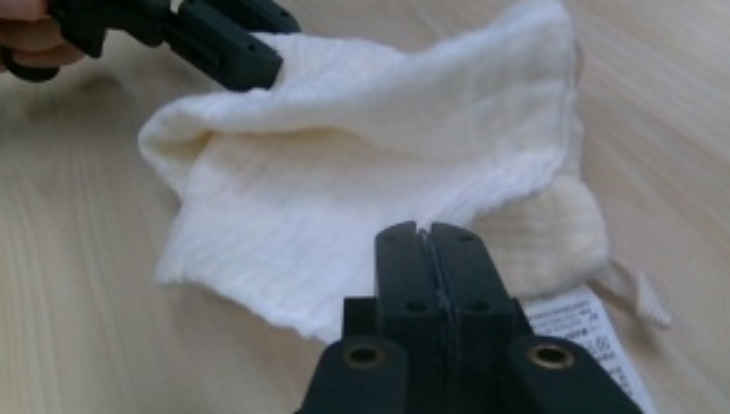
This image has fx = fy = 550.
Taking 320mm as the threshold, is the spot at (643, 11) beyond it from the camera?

No

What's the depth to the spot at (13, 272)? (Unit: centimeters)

22.3cm

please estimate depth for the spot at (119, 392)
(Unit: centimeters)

17.7cm

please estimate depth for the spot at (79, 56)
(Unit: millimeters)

247mm

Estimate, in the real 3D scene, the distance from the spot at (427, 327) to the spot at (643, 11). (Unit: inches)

8.6in

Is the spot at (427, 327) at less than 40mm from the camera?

No

